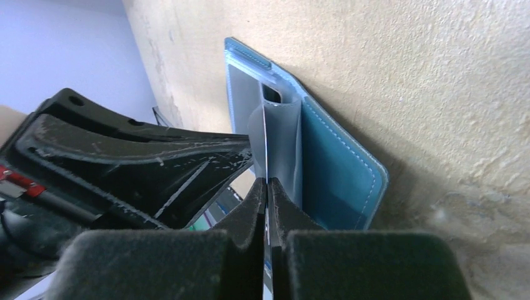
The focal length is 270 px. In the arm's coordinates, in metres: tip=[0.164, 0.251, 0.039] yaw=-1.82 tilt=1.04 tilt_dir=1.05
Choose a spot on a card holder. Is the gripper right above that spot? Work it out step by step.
Card holder: pixel (332, 175)
Spot straight below the gripper: (297, 169)
Gap right in the picture ~ 0.025 m
Gap up in the picture ~ 0.012 m (as if seen from straight overhead; perspective puts the point's pixel below the landing spot)
Picture right, in the arm's axes = (cos(yaw), sin(yaw)) = (cos(-1.82), sin(-1.82)) = (-0.247, -0.969)
Picture up, in the arm's axes = (-sin(yaw), cos(yaw)) = (0.969, -0.247)
Move = gap right * picture right + gap up * picture up = 0.025 * (-0.247, -0.969) + 0.012 * (0.969, -0.247) = (0.005, -0.027) m
Goal = tip + move = (0.164, 0.251) + (0.005, -0.027) = (0.169, 0.224) m
Distance to move = sqrt(0.005**2 + (-0.027)**2) = 0.027 m
Lined up (within 0.02 m)? 0.027 >= 0.02, so no
